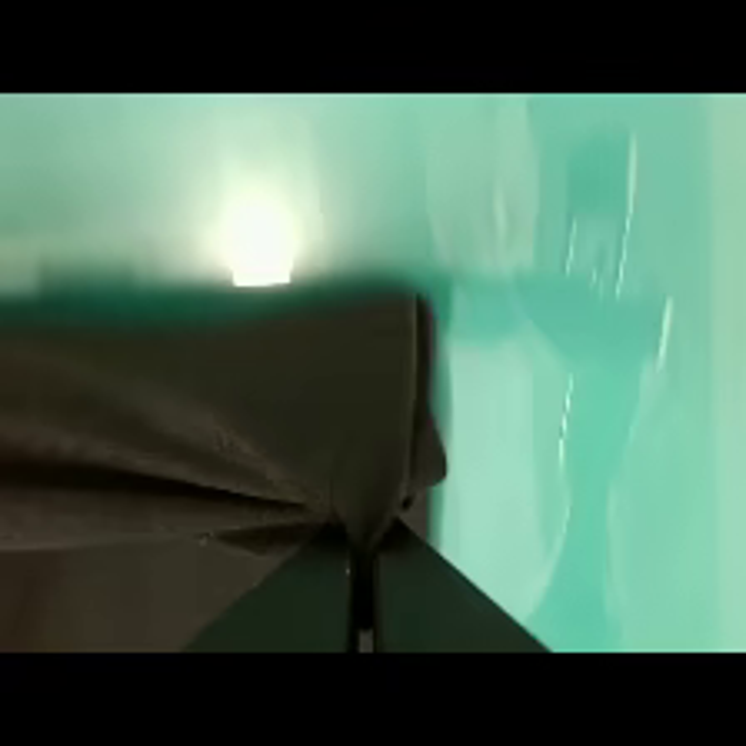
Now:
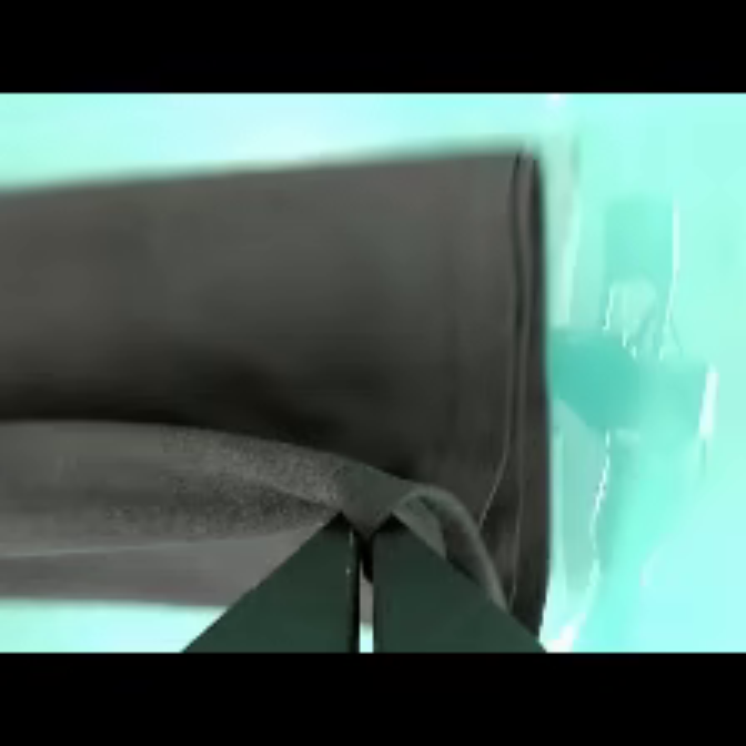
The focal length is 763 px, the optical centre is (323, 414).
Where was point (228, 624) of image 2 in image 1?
on the gripper
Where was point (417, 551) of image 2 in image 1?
on the gripper
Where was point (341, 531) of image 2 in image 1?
on the gripper
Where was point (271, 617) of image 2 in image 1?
on the gripper
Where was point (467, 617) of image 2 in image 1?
on the gripper
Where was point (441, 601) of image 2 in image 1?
on the gripper
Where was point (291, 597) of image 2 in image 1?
on the gripper
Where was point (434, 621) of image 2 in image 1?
on the gripper
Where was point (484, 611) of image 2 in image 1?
on the gripper
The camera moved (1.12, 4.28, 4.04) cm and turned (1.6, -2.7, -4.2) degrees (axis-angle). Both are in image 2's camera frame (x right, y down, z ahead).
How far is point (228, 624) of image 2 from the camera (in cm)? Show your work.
Match in image 1: it moves with the camera, so can't triangulate
Depth ≈ 11.3 cm
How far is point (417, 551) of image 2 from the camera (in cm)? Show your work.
Match in image 1: it moves with the camera, so can't triangulate
Depth ≈ 14.2 cm
